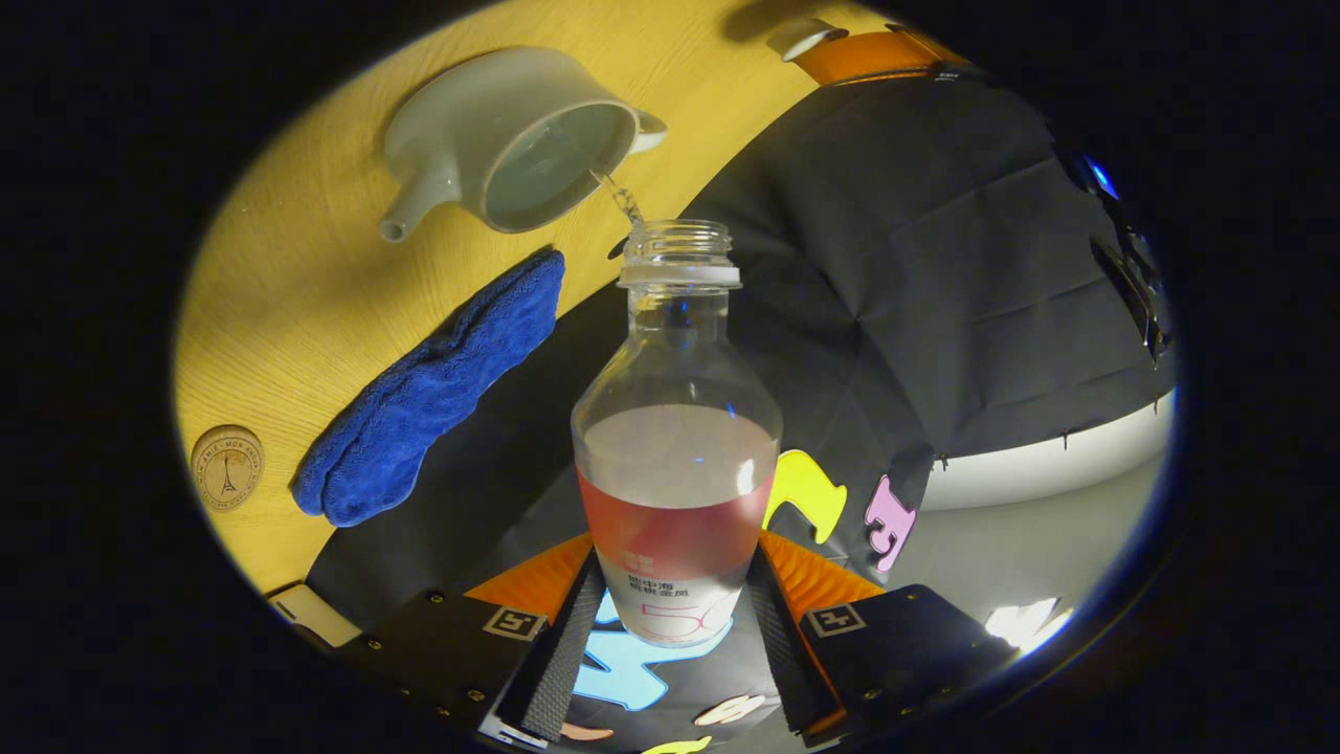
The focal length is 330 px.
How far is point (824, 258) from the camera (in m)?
0.629
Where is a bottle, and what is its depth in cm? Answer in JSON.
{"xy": [676, 415], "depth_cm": 7.2}
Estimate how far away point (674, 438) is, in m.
0.070
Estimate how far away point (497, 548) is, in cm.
36.5
